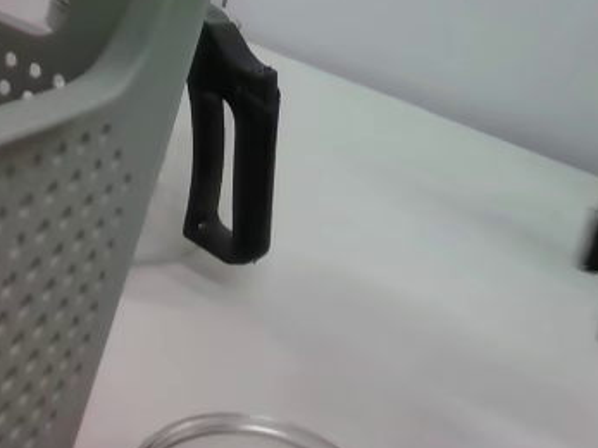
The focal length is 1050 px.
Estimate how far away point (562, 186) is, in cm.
79.9
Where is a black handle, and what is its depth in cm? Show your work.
Position in the image: (228, 73)
Endpoints: (230, 262), (235, 26)
Span in pixels = √((235 - 230)² + (262 - 26)²) = 236 px
Physical span ≈ 10.8 cm
Depth = focal length × physical span / span in pixels = 1050 × 10.8 / 236 = 48.1 cm
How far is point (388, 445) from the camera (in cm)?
41.5
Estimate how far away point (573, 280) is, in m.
0.629
